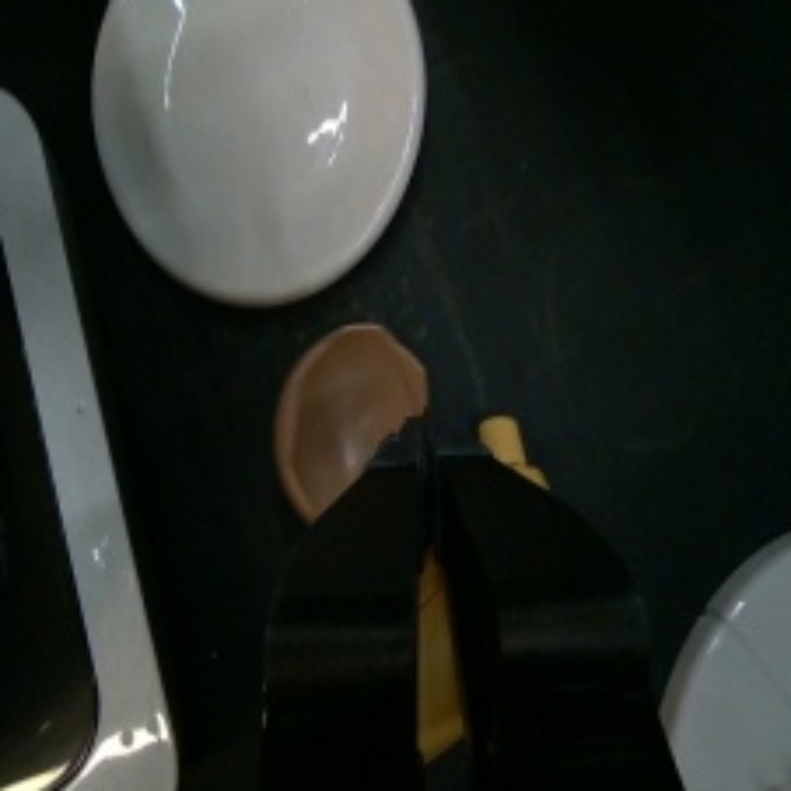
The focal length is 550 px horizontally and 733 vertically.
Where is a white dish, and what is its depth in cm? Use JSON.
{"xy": [260, 103], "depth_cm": 16.7}
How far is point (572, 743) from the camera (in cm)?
6.8
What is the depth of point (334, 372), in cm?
14.9
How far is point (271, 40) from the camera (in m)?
0.169
